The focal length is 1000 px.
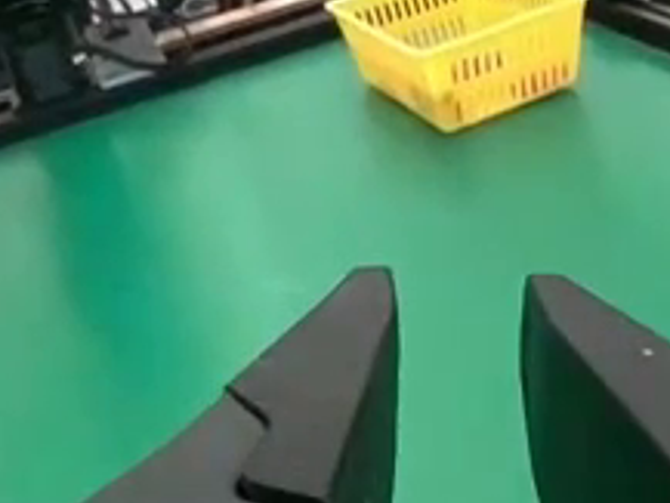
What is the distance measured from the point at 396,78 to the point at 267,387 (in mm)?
451

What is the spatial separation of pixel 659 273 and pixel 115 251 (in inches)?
9.44

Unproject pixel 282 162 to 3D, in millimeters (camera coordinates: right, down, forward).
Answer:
(-26, -46, 503)

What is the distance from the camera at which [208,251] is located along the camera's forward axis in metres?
0.44

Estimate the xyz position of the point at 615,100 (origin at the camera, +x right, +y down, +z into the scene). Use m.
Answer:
(0.138, -0.074, 0.480)

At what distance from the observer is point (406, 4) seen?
1.845 ft

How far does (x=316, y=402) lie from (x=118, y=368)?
31.3 centimetres

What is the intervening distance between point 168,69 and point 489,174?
0.28 meters

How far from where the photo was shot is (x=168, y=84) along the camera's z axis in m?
0.65

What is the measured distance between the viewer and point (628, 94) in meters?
0.48

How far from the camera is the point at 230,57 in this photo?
644mm

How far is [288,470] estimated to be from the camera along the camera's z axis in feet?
0.21

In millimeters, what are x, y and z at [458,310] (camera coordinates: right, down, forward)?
(44, 20, 361)

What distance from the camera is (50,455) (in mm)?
344

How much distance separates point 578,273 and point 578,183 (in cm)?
6.7

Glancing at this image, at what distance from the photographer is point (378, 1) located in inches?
22.09

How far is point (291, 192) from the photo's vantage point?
471 mm
